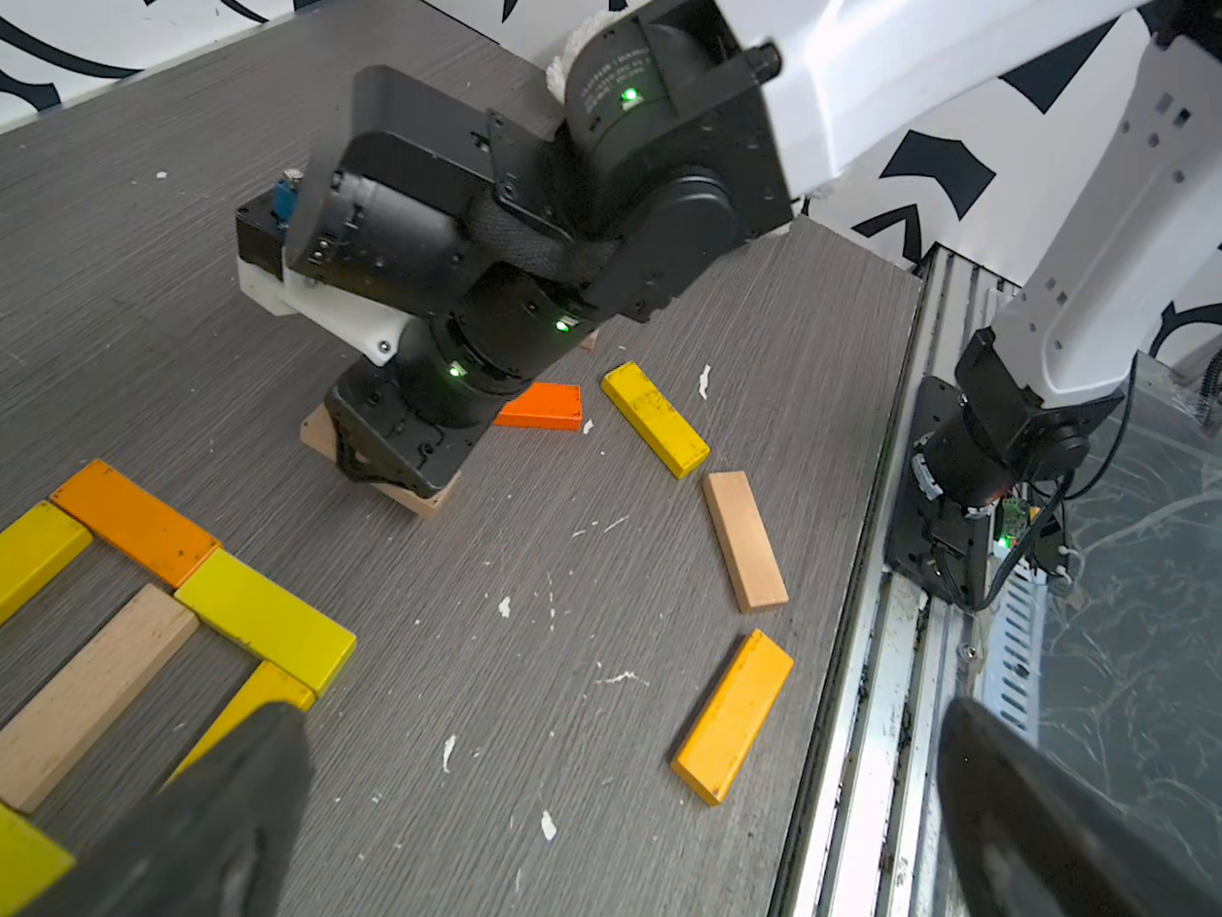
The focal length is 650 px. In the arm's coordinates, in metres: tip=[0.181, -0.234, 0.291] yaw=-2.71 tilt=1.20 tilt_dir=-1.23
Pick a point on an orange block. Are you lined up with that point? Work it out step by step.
Orange block: at (129, 519)
Going straight down, the gripper lands at: (470, 911)
Offset right in the image ≈ -0.203 m
Offset up in the image ≈ 0.153 m
Image right, in the arm's axes = (cos(yaw), sin(yaw)) = (cos(-2.71), sin(-2.71)) = (-0.908, -0.418)
Image up, in the arm's axes = (-sin(yaw), cos(yaw)) = (0.418, -0.908)
Move = offset right × image right + offset up × image up = -0.203 × (-0.908, -0.418) + 0.153 × (0.418, -0.908) = (0.248, -0.054) m
Goal = tip + move = (0.181, -0.234) + (0.248, -0.054) = (0.429, -0.288) m
Distance to move = √(0.248² + (-0.054)²) = 0.254 m
Lined up (within 0.02 m)? 0.254 ≥ 0.02, so no
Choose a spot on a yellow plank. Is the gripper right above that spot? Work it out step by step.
Yellow plank: at (267, 620)
Going straight down, the gripper lands at: (470, 911)
Offset right in the image ≈ -0.119 m
Offset up in the image ≈ 0.109 m
Image right, in the arm's axes = (cos(yaw), sin(yaw)) = (cos(-2.71), sin(-2.71)) = (-0.908, -0.418)
Image up, in the arm's axes = (-sin(yaw), cos(yaw)) = (0.418, -0.908)
Move = offset right × image right + offset up × image up = -0.119 × (-0.908, -0.418) + 0.109 × (0.418, -0.908) = (0.154, -0.049) m
Goal = tip + move = (0.181, -0.234) + (0.154, -0.049) = (0.335, -0.283) m
Distance to move = √(0.154² + (-0.049)²) = 0.162 m
Lined up (within 0.02 m)? 0.162 ≥ 0.02, so no
